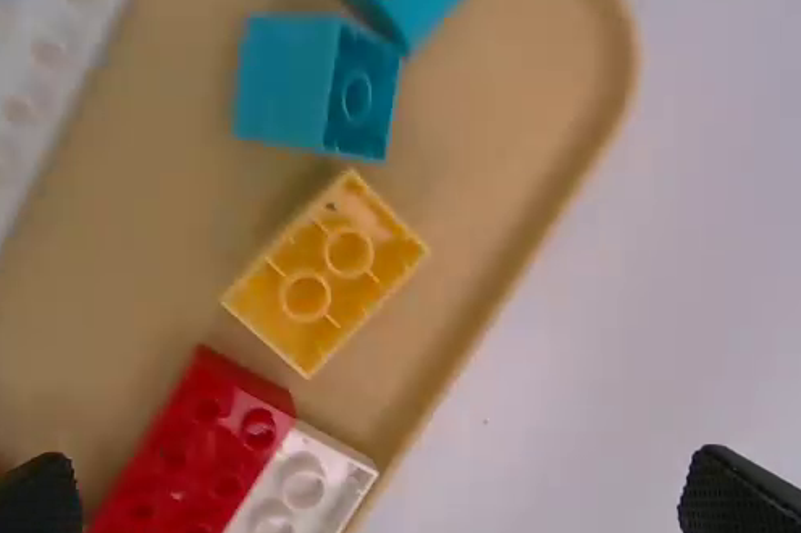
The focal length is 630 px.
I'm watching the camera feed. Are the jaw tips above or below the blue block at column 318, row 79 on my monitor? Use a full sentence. The jaw tips appear below the blue block at column 318, row 79 in the frame.
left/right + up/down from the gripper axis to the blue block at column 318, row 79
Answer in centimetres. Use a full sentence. In the gripper's frame, pointing the fingers straight at the blue block at column 318, row 79 calls for a shift of 1.5cm to the left and 4.4cm up.
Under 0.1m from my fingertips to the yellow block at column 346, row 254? Yes.
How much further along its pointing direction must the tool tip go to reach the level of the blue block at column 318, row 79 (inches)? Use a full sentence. In the gripper's forward direction, the gap from the tips to the blue block at column 318, row 79 measures 3.3in.
